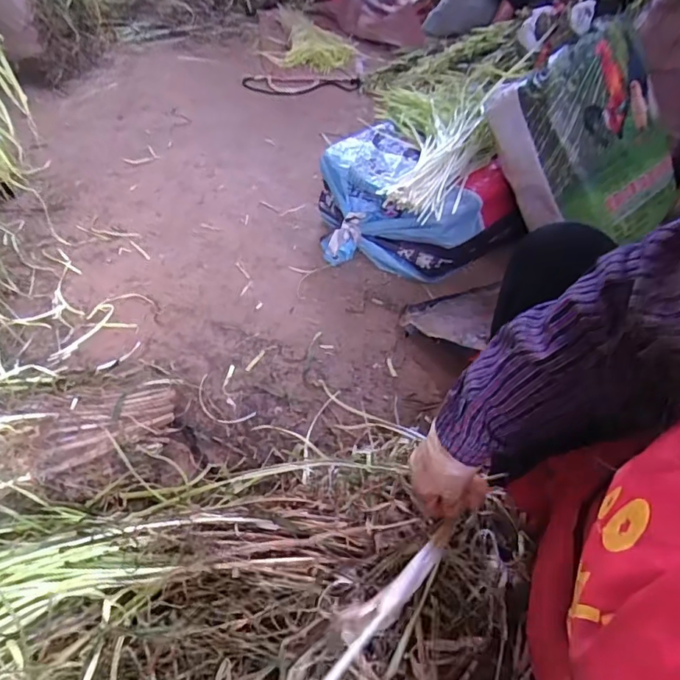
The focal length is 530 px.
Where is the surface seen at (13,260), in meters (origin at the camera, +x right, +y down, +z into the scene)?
(-0.671, -0.164, 1.079)

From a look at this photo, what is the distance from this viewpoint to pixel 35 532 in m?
0.647

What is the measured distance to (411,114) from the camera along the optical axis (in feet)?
4.229

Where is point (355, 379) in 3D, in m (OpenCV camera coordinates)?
(0.026, 0.068, 0.913)

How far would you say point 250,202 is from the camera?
4.167ft

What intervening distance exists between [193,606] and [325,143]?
136.1cm

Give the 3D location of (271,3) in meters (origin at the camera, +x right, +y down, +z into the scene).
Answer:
(-0.304, -1.489, 2.322)

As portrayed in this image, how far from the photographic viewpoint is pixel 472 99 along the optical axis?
50.38 inches

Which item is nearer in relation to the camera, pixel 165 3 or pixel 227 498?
pixel 227 498

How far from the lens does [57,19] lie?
160.7cm

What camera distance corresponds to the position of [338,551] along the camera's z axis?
0.599 m

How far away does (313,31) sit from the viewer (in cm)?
199.3

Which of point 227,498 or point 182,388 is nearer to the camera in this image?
point 227,498

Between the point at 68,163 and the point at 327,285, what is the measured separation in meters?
0.805

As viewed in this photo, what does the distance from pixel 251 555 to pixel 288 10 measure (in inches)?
95.83

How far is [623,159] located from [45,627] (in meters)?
1.224

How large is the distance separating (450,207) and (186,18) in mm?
1625

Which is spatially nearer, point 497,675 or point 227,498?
point 497,675

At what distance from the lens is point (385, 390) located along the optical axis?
898 millimetres

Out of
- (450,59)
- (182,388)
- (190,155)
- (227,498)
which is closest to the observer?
(227,498)

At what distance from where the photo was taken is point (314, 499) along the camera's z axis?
0.658 m

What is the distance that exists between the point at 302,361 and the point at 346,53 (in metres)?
1.689

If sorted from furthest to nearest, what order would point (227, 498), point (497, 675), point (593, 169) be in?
point (593, 169) > point (227, 498) > point (497, 675)
